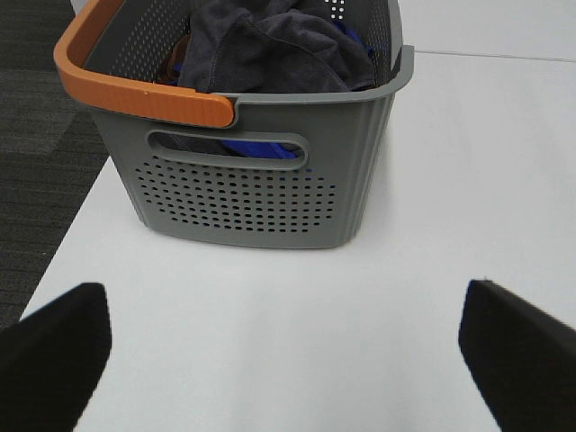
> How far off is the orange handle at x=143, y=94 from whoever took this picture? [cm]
29.4
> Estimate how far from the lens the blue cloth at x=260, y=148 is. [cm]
45.0
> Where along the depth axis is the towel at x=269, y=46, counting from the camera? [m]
0.442
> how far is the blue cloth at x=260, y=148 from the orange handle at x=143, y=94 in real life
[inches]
6.7
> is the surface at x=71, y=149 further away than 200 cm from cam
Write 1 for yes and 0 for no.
0
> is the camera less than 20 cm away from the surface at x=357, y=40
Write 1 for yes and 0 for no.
0
